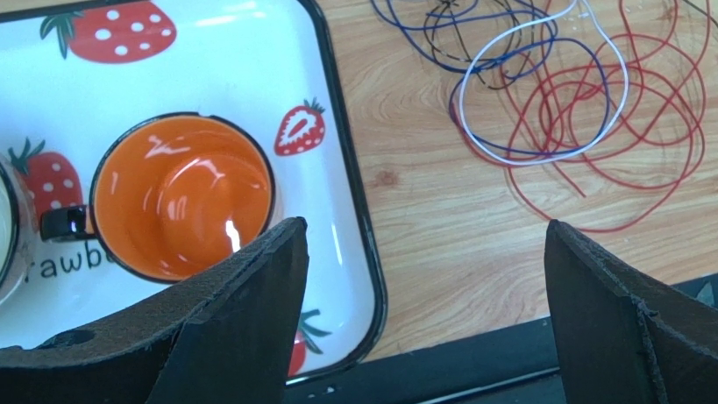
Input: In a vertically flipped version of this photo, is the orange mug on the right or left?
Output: Left.
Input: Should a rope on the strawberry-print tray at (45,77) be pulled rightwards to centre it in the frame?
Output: Yes.
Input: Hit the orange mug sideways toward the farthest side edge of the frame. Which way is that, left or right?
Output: Right.
